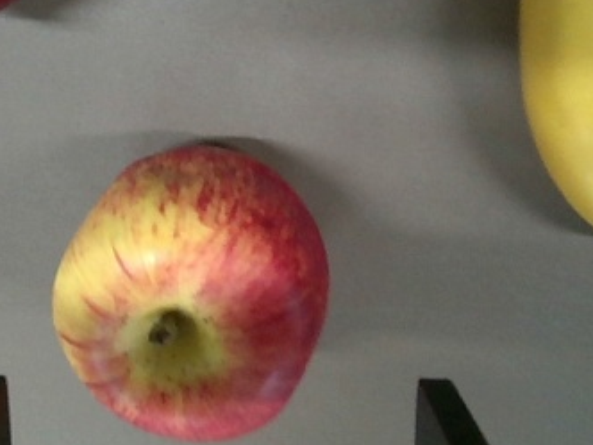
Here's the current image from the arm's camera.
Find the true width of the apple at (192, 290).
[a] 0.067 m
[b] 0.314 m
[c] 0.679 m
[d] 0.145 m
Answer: a
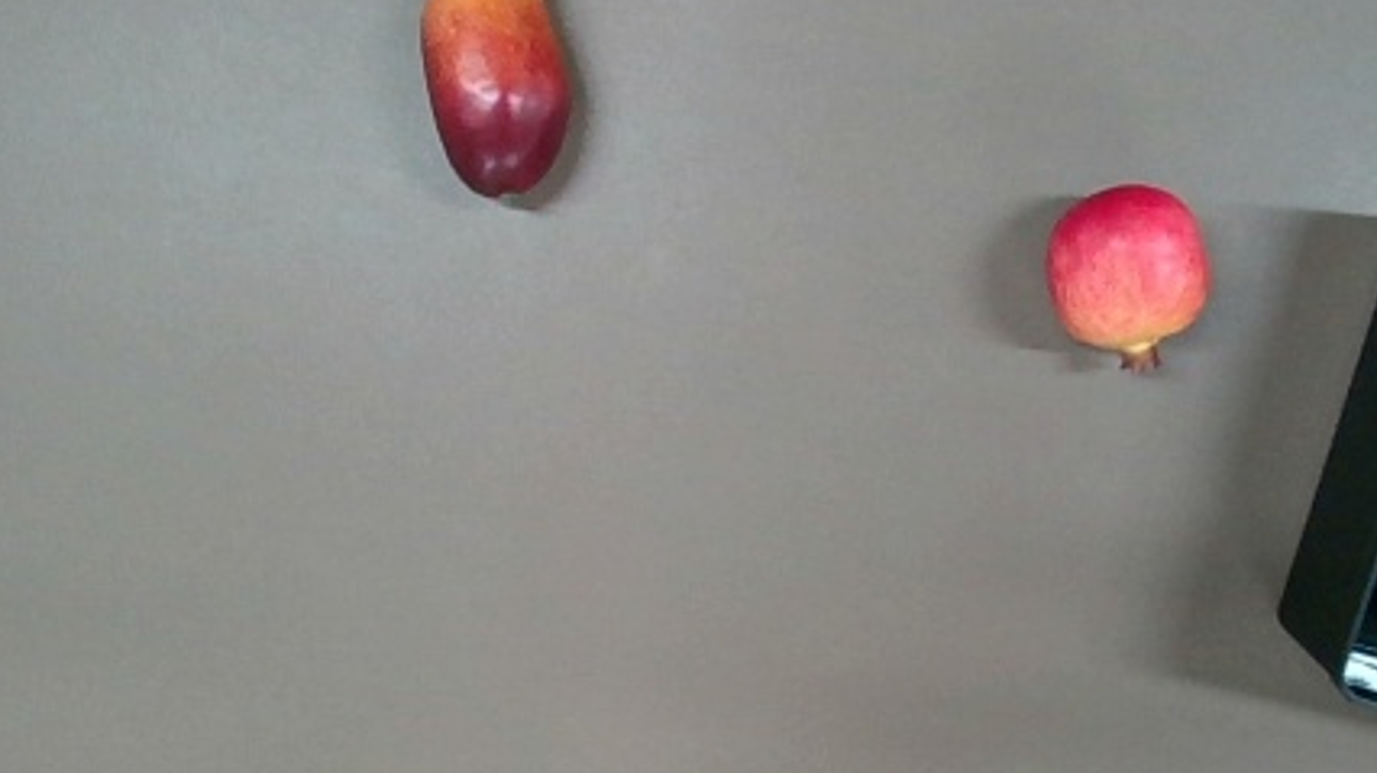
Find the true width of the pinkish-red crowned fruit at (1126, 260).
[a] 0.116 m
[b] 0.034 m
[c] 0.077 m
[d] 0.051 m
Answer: c
